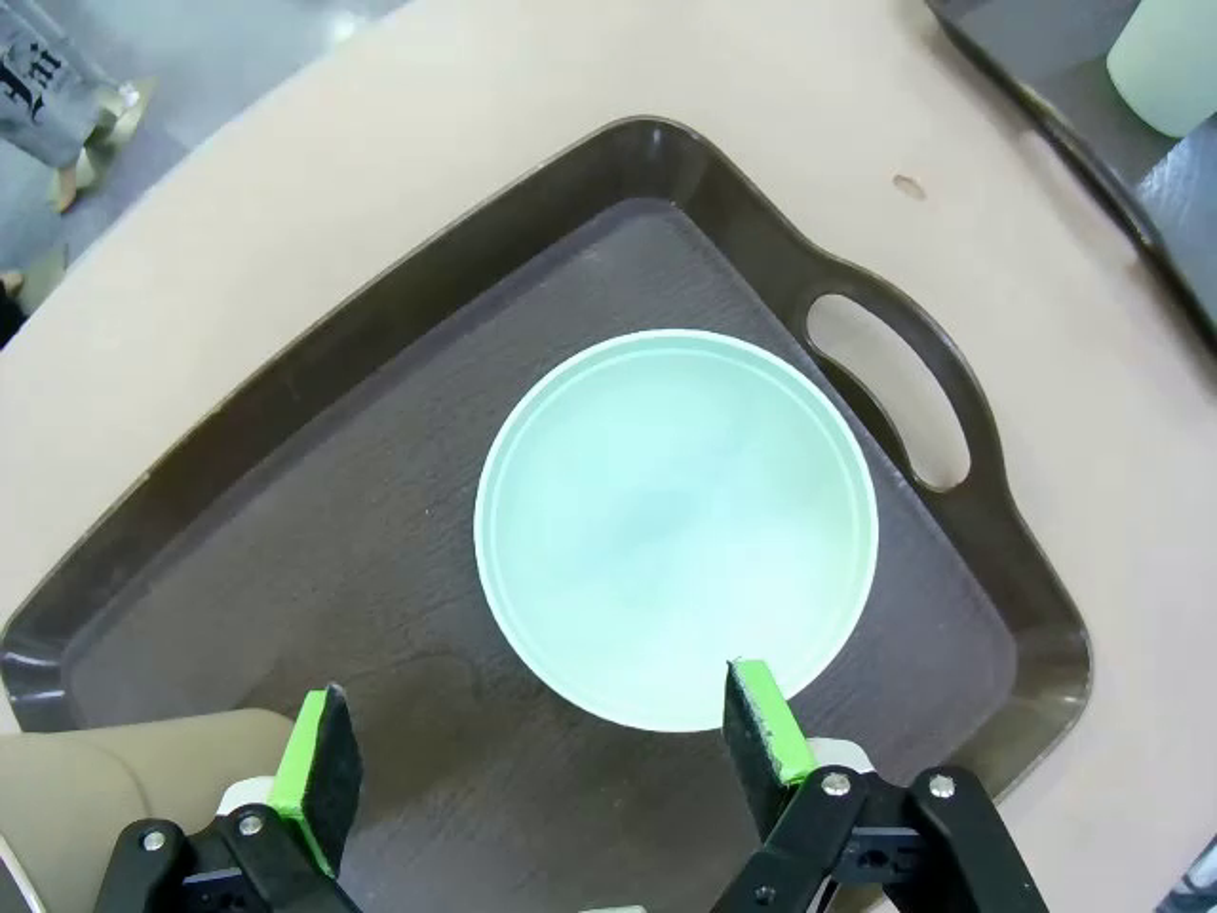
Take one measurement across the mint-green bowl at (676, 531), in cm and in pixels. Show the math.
Physical size ≈ 11.4 cm
Edge pixels: (490, 611), (858, 445)
Apparent size = √((858 − 490)² + (611 − 445)²) = 404 px
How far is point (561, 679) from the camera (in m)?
0.180
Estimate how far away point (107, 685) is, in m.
0.241
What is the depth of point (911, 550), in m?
0.235
